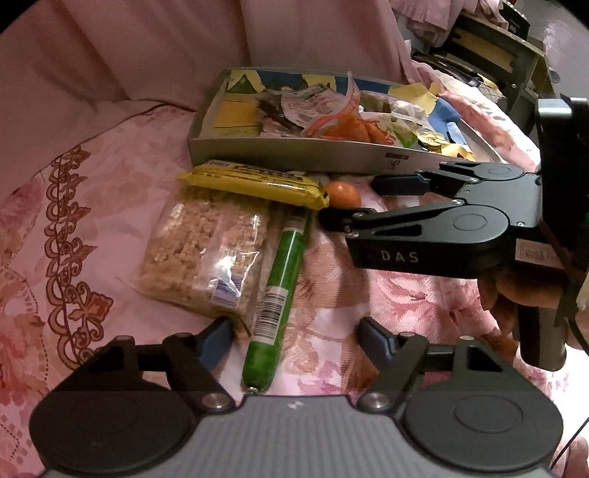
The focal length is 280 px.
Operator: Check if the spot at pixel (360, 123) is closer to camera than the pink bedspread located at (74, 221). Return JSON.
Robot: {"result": false}
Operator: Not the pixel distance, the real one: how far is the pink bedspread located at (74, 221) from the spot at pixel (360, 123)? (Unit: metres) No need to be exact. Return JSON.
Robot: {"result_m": 0.27}
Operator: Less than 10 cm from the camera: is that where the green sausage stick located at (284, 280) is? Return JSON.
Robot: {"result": false}
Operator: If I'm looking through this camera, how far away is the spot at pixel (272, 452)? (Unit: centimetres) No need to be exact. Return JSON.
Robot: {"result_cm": 4}
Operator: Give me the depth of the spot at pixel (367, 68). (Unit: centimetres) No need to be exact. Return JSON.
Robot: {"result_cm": 42}
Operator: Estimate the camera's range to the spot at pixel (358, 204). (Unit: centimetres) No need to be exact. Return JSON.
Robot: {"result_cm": 21}
